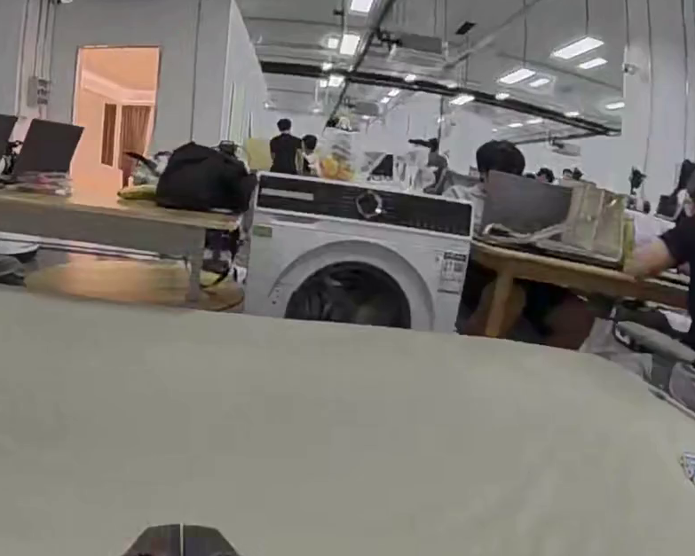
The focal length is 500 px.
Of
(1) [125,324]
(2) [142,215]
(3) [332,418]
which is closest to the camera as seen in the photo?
(3) [332,418]

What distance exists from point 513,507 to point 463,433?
15.1 centimetres

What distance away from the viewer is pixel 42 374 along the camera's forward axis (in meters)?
0.512

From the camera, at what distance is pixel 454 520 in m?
0.416

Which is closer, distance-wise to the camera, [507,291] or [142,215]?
[142,215]

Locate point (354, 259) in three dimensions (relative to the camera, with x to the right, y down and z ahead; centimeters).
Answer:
(1.9, -4.8, 132.1)

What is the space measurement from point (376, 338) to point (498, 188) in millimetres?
968

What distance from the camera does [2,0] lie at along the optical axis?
436.8 cm

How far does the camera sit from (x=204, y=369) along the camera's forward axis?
640 millimetres

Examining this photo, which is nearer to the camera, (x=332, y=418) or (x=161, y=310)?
(x=332, y=418)

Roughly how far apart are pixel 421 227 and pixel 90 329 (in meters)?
0.881

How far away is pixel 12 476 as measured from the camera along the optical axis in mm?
323

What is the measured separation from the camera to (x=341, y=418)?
1.896ft

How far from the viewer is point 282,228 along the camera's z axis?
1283mm

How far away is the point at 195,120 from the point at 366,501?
5.901 m

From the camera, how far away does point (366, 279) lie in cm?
138.2

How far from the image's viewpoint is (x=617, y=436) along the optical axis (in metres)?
0.666

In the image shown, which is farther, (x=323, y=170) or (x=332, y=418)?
(x=323, y=170)

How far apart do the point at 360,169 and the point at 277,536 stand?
1201mm

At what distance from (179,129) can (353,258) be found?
5037 mm

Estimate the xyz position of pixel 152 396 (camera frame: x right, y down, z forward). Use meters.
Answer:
(-0.216, 0.136, 0.528)

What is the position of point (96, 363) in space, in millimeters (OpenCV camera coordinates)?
(-318, 110, 583)

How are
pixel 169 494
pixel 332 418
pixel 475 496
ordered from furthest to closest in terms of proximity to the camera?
1. pixel 332 418
2. pixel 475 496
3. pixel 169 494
